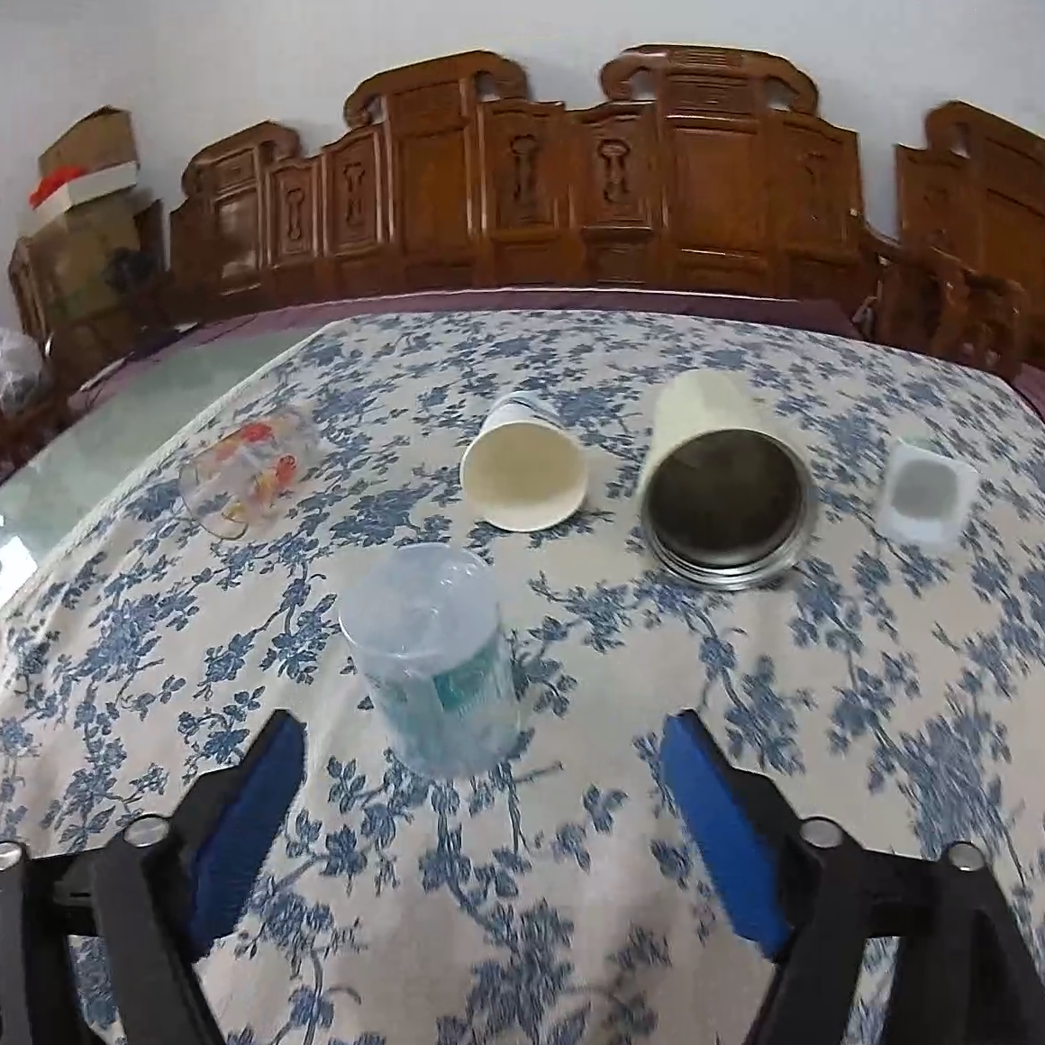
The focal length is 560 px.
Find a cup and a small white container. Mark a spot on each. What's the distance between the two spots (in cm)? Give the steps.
Cup: pixel (524, 474), depth ≈ 31.4 cm
Small white container: pixel (930, 491), depth ≈ 25.7 cm
Gap across the image ≈ 25.1 cm
Depth gap = 31.4 - 25.7 = 5.7 cm
Total distance = √(gap across the image² + depth gap²) = √(25.1² + 5.7²) = 25.7 cm
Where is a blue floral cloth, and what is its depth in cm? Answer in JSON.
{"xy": [514, 950], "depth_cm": 16.1}
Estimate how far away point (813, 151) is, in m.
0.807
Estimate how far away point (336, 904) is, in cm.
17.9
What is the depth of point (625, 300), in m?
1.035
